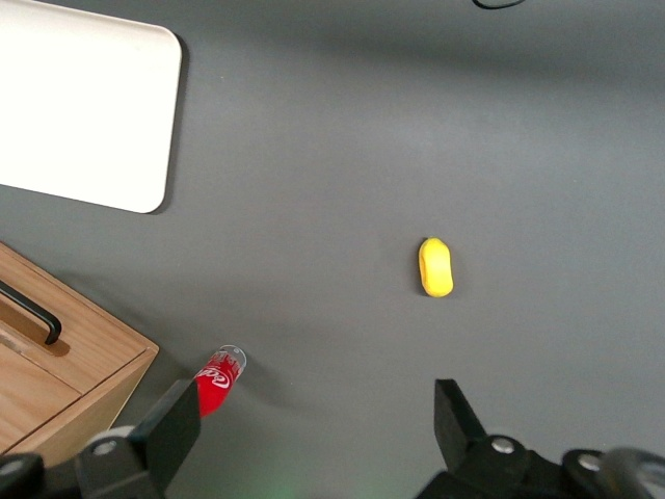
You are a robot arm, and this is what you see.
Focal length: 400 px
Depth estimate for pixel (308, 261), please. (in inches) 24.1 in, roughly.
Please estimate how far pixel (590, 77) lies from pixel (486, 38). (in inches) Best guess: 6.1 in.
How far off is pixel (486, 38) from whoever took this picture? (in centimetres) Pixel (486, 38) sits about 54.6 cm away.
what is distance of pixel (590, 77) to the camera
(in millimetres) Looks like 549 mm.
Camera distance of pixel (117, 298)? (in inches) Looks like 25.0 in.
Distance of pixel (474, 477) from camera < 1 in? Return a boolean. False
